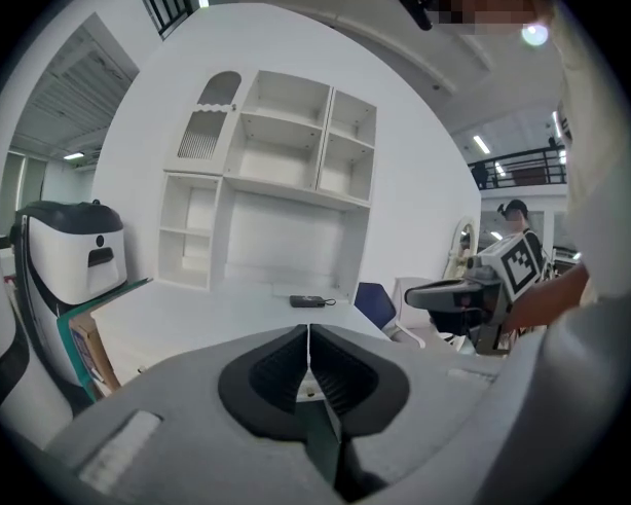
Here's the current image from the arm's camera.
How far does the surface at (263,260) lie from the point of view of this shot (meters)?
approx. 0.879m
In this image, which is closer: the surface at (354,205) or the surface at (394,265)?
the surface at (354,205)
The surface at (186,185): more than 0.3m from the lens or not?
yes
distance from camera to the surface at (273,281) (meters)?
approx. 0.898m
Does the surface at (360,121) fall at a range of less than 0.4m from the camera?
no
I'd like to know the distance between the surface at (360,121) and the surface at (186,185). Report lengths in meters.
approx. 1.134m
